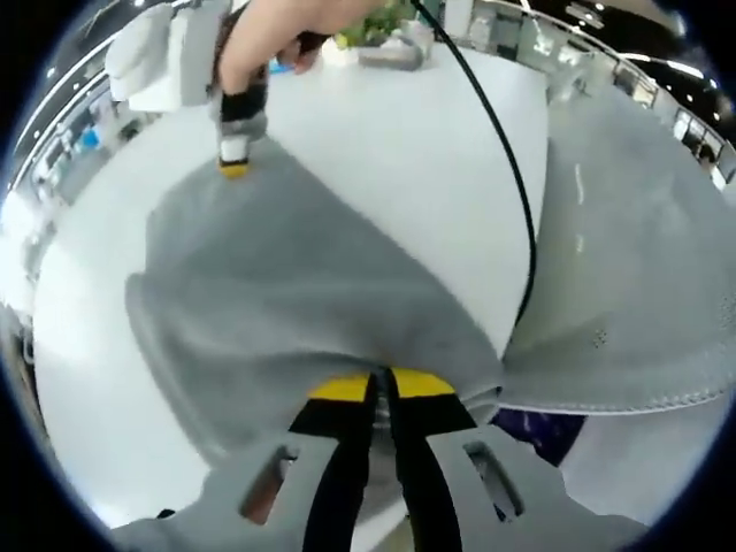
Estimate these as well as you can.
Input: What's the distance from my viewpoint to the point at (483, 351)? Tell me briefly.
Output: The point at (483, 351) sits 12.9 cm from the camera.
Input: If I'm looking through this camera, how far away is the point at (556, 204)? Use a full sentence.
Output: Seen from the camera, the point at (556, 204) lies at a depth of 20.6 cm.
Input: is the point at (503, 123) behind the point at (216, 403) depth-wise
True or false?
Output: true
Input: How far back from the lens is the point at (286, 409)? Use a full sentence.
Output: The distance between the lens and the point at (286, 409) is 11.0 cm.
Input: Let me check the distance from the point at (556, 204) to the point at (503, 123). Use a full sentence.
Output: The point at (556, 204) and the point at (503, 123) sit about 19.7 cm from each other.
Input: If I drew a straight line from the point at (483, 351) to the point at (516, 317), how long would it be? Use a full sentence.
Output: The segment joining the point at (483, 351) and the point at (516, 317) has a length of 3.9 cm.
Input: Find the distance between the point at (370, 288) and the camera. Use a full sentence.
Output: The camera's distance to the point at (370, 288) comes out to 14.5 cm.
